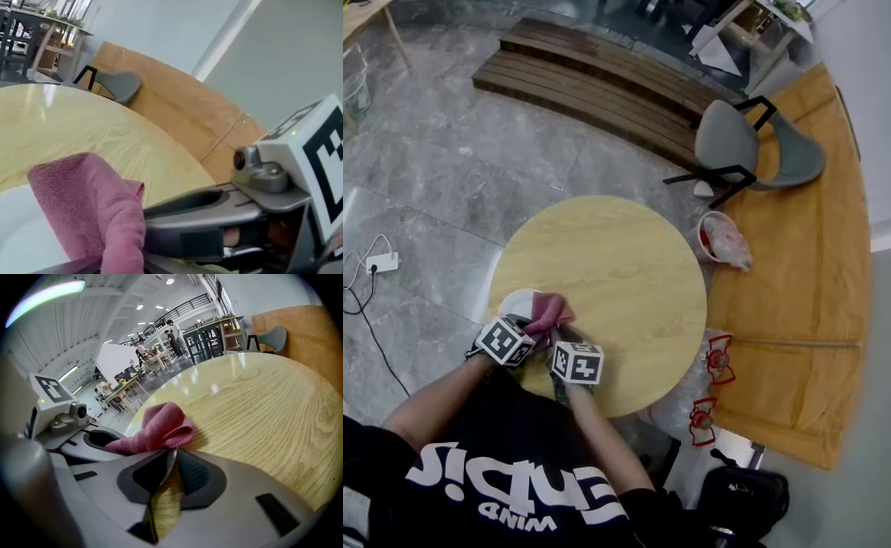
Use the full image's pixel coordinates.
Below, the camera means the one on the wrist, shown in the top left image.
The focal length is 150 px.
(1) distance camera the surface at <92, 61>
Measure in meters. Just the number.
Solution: 1.58
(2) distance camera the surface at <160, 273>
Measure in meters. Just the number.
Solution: 0.06
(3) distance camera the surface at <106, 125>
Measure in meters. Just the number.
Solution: 0.29
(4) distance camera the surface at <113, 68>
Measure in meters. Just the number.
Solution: 1.40
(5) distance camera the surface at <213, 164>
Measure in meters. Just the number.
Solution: 0.91
